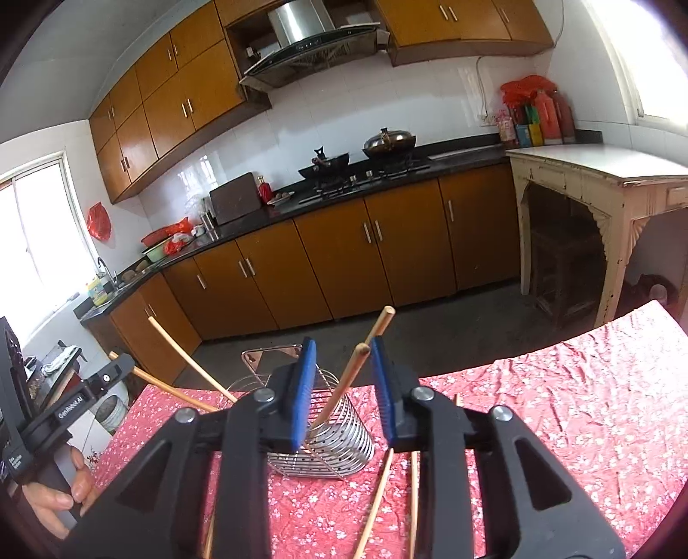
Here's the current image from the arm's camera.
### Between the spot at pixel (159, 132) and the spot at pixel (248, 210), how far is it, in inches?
36.4

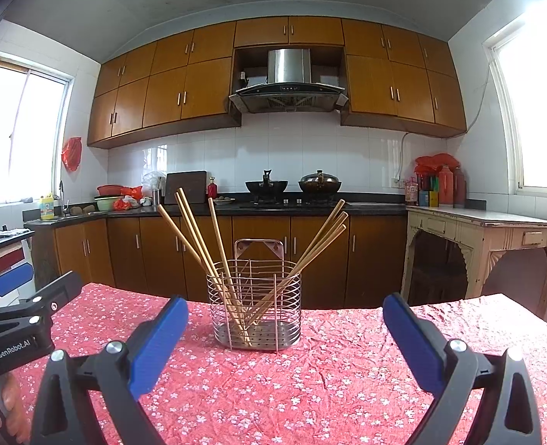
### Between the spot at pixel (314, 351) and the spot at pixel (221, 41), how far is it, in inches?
84.7

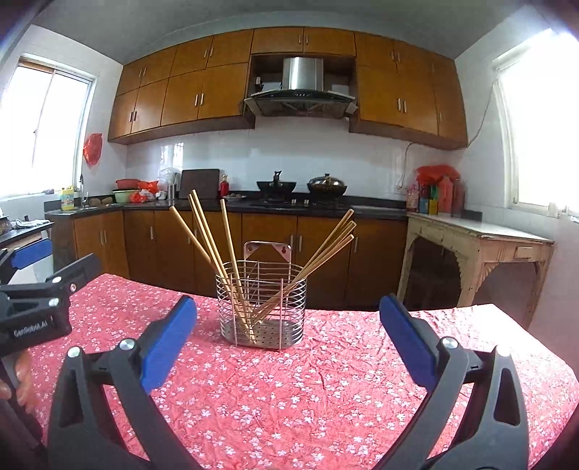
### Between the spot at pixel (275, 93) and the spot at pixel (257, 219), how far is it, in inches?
36.9

